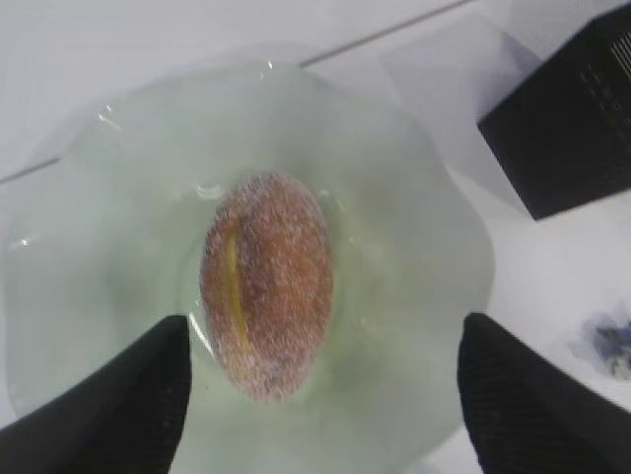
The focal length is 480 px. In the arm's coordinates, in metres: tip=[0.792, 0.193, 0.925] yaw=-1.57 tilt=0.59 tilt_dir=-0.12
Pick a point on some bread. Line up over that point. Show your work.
Bread: at (266, 262)
Going straight down, the gripper lands at: (305, 340)
Error right in the image ≈ -0.017 m
Error up in the image ≈ 0.033 m
Image right, in the arm's axes = (cos(yaw), sin(yaw)) = (cos(-1.57), sin(-1.57)) = (0.001, -1.000)
Image up, in the arm's axes = (-sin(yaw), cos(yaw)) = (1.000, 0.001)
Move = error right · image right + error up · image up = -0.017 · (0.001, -1.000) + 0.033 · (1.000, 0.001) = (0.033, 0.017) m
Target = tip + move = (0.792, 0.193) + (0.033, 0.017) = (0.825, 0.210) m
Length of the move = √(0.033² + 0.017²) = 0.037 m
Lined up to begin with (within 0.02 m)? 0.037 ≥ 0.02, so no
